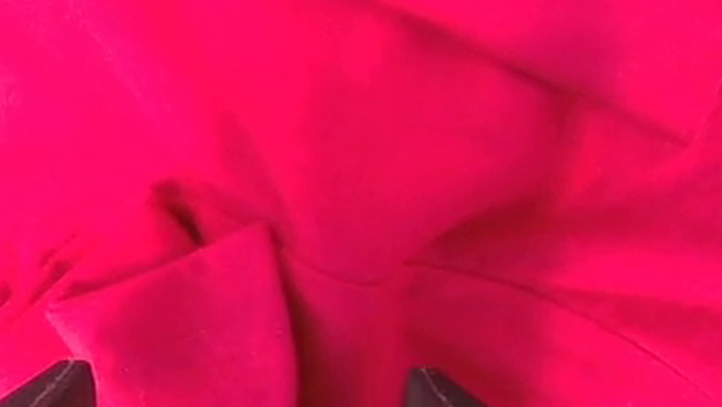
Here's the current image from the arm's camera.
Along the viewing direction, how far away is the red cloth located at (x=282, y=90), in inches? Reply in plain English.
The camera is separated from the red cloth by 6.4 in.
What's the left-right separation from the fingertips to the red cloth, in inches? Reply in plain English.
The side offset from the fingertips to the red cloth works out to 0.3 in to the right.
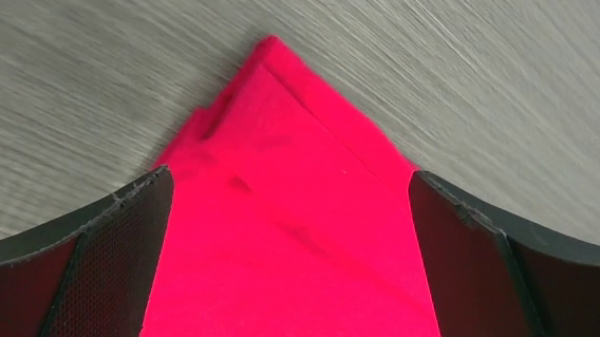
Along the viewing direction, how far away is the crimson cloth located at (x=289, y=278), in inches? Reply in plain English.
The camera is separated from the crimson cloth by 10.3 in.
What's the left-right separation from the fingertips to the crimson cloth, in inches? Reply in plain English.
The side offset from the fingertips to the crimson cloth works out to 0.2 in to the left.
